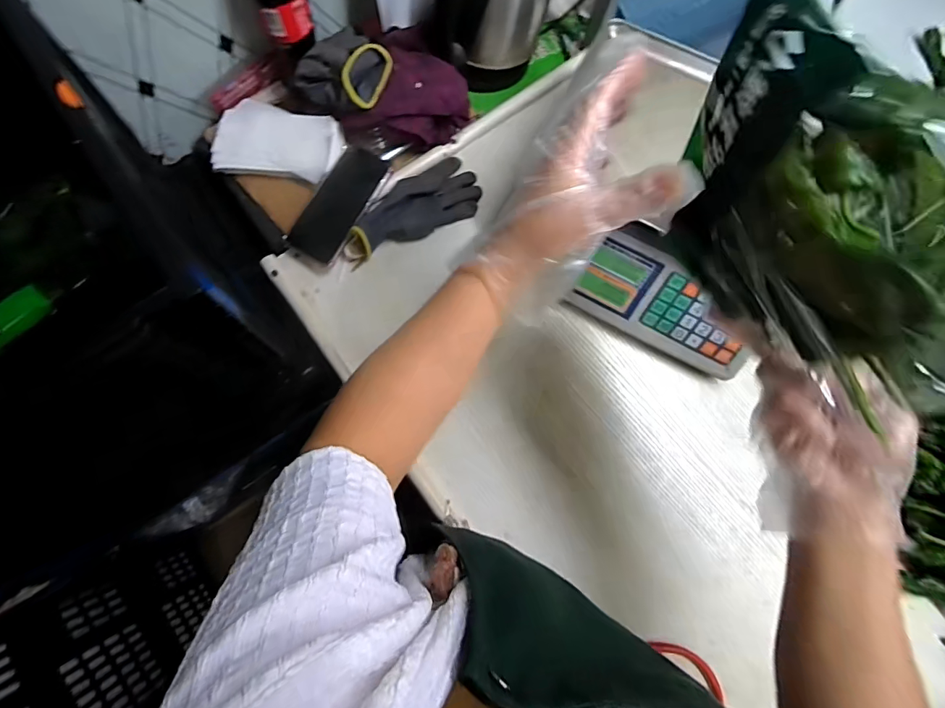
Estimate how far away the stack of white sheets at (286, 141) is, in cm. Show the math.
Opposite edges: (215, 131), (345, 148)
True size ≈ 17.8 cm
Apparent size = √((345 − 215)² + (148 − 131)²) = 131 px
Focal length ≈ 450 px
Distance = focal length × true size ÷ apparent size = 450 × 17.8 ÷ 131 = 61.1 cm
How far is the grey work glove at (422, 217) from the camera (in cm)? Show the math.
Opposite edges: (345, 249), (481, 188)
True size ≈ 19.8 cm
Apparent size = √((481 − 345)² + (249 − 188)²) = 149 px
Distance = focal length × true size ÷ apparent size = 450 × 19.8 ÷ 149 = 59.8 cm
